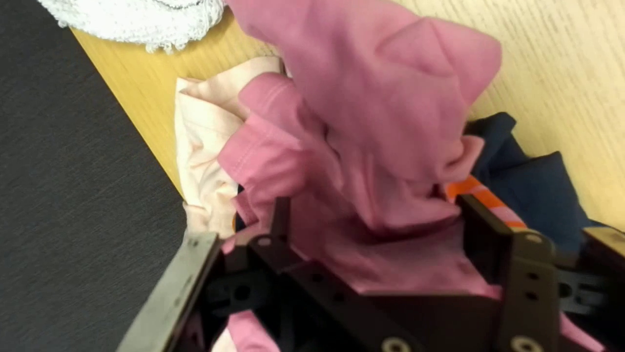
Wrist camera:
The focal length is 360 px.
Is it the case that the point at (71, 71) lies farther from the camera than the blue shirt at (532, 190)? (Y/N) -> Y.
